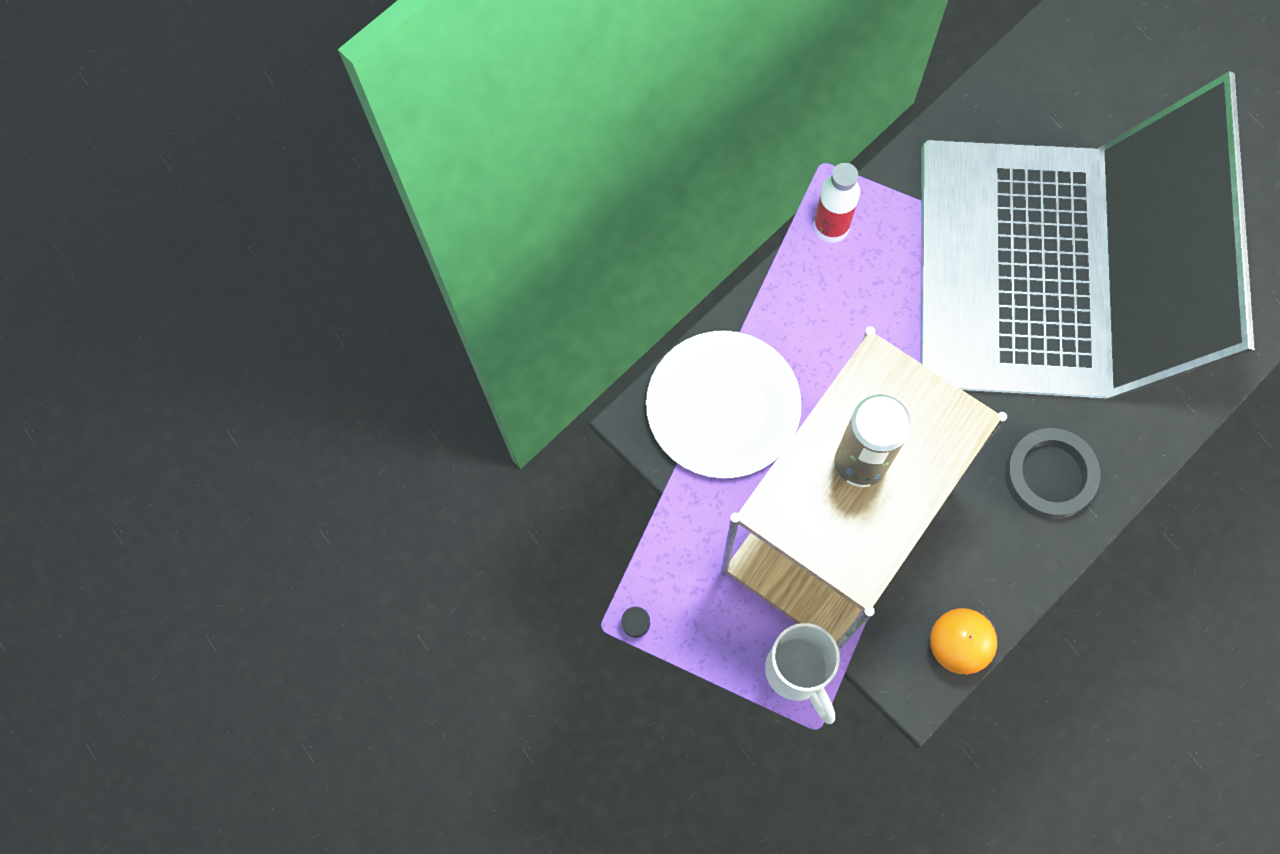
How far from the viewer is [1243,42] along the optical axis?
173.6 cm

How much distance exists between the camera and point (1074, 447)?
1.555 meters

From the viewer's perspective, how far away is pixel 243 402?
98.30 inches

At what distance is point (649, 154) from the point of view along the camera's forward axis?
1.810 meters

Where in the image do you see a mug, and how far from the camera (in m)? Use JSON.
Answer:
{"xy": [804, 666], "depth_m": 1.506}

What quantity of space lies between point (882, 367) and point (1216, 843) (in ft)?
4.573

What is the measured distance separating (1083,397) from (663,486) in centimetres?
51.7

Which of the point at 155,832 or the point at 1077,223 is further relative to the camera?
the point at 155,832

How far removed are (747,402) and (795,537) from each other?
0.358 meters

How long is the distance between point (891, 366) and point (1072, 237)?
1.540ft

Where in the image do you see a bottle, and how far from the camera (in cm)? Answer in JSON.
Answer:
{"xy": [837, 204], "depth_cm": 156.9}

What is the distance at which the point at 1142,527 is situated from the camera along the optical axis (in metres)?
2.389

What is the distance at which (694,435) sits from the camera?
1590mm

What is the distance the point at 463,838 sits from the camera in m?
2.257

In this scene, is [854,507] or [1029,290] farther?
[1029,290]

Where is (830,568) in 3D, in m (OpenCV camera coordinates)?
(0.182, 0.135, 1.260)

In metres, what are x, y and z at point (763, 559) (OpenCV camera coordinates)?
(0.143, 0.154, 1.530)

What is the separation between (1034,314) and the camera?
1.616 meters

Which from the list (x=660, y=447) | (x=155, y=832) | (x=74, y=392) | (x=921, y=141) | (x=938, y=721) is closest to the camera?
(x=938, y=721)
